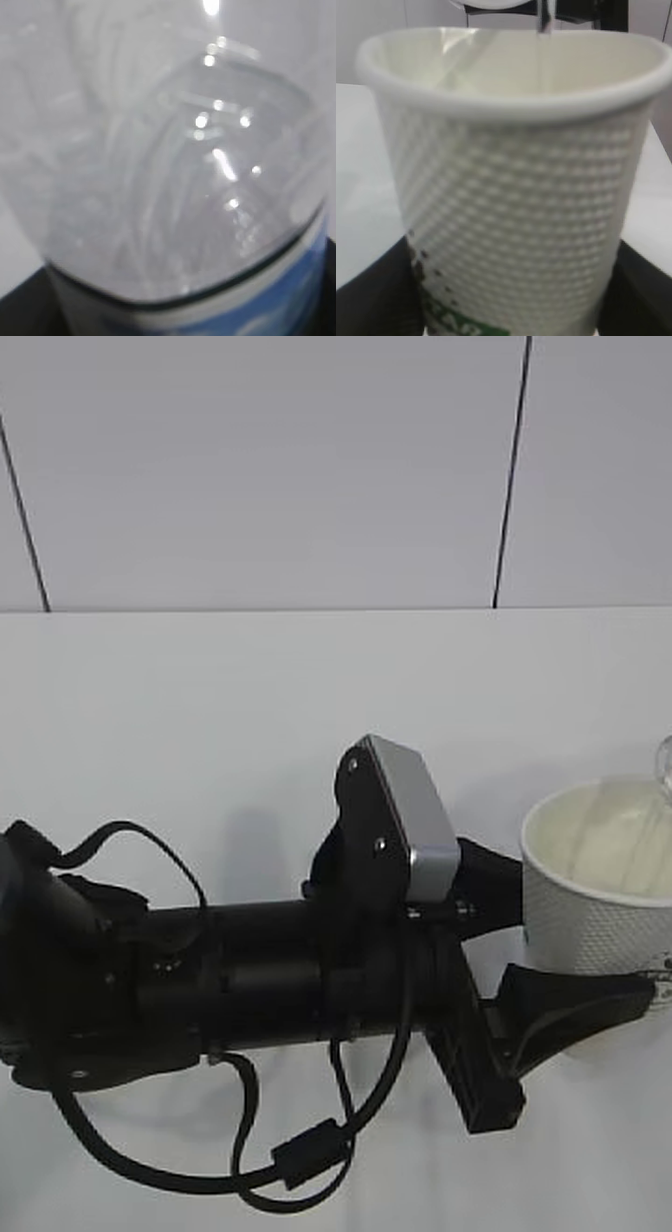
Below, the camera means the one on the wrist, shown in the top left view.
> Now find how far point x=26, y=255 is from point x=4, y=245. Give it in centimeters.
My estimate is 3.4 cm.
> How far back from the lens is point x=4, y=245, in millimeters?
376 mm, roughly.
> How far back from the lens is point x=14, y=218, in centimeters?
Roughly 39.1 cm.
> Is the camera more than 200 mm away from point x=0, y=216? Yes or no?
yes
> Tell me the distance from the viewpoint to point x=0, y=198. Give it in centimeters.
Roughly 37.3 cm.
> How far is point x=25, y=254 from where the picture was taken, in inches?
15.9 in, roughly.
